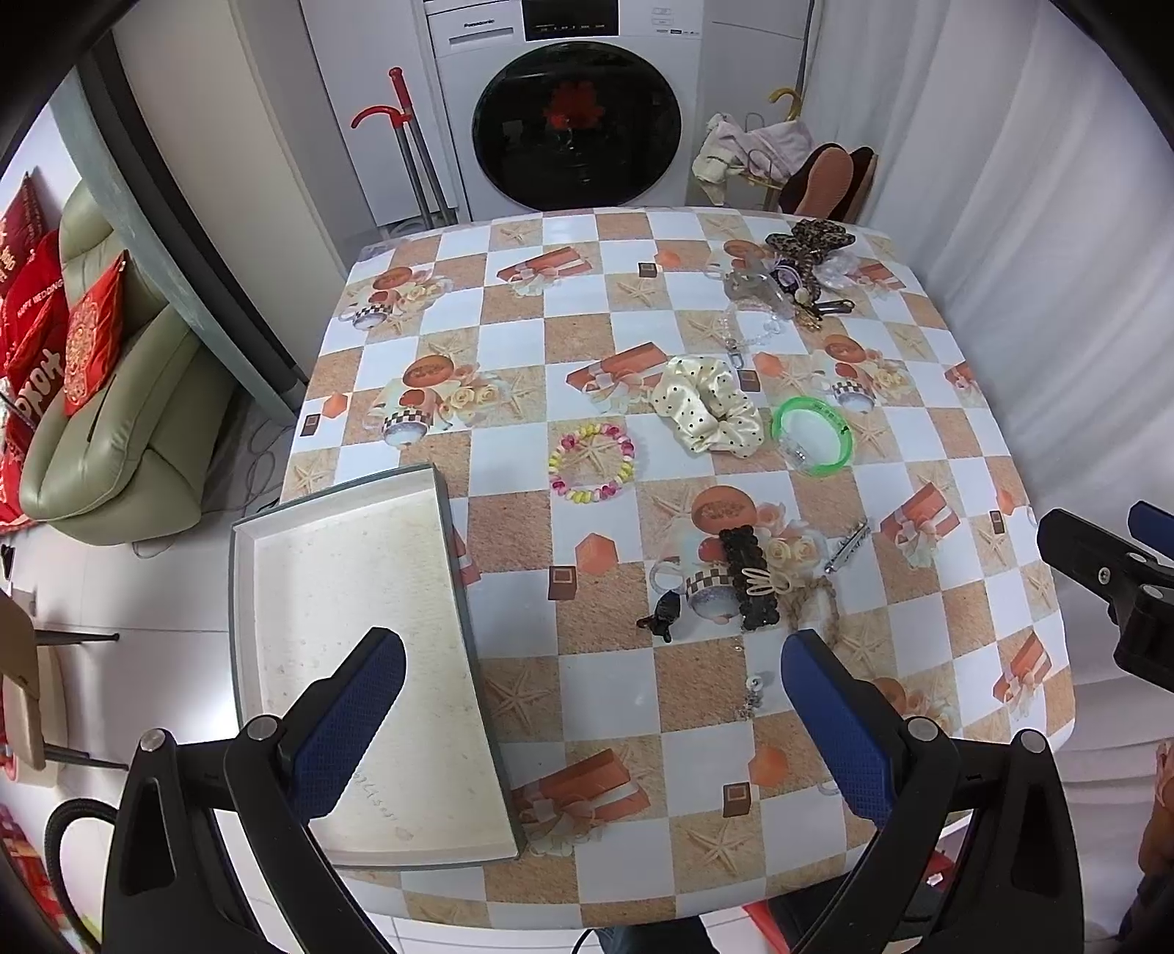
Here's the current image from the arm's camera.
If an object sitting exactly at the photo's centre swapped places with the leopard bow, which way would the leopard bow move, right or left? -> left
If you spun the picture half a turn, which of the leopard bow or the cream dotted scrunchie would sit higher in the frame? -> the cream dotted scrunchie
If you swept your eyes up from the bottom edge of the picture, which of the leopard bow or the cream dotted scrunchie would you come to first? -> the cream dotted scrunchie
